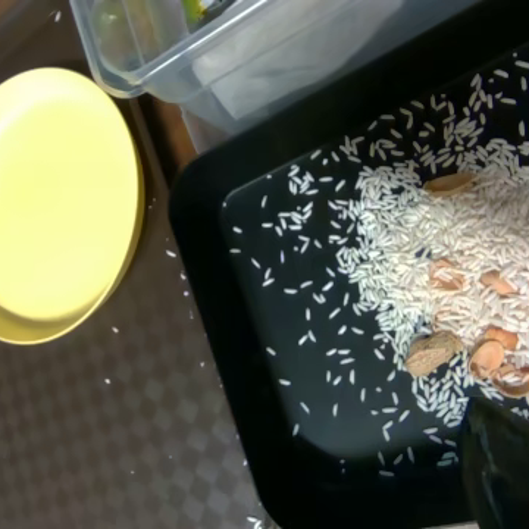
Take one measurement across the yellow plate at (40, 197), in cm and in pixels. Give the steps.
Real size ≈ 18.1 cm
Edges: (39, 69), (39, 341)
Size in the image = 341 - 69 = 272 px
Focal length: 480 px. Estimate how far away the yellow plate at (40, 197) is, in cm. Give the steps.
Depth = focal length · real size / size in the image = 480 · 18.1 / 272 = 31.9 cm
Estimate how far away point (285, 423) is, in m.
0.248
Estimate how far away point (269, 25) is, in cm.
18.0
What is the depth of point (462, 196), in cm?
21.6
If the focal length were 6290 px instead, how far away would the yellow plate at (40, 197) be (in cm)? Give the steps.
Depth = focal length · real size / size in the image = 6290 · 18.1 / 272 = 418.6 cm
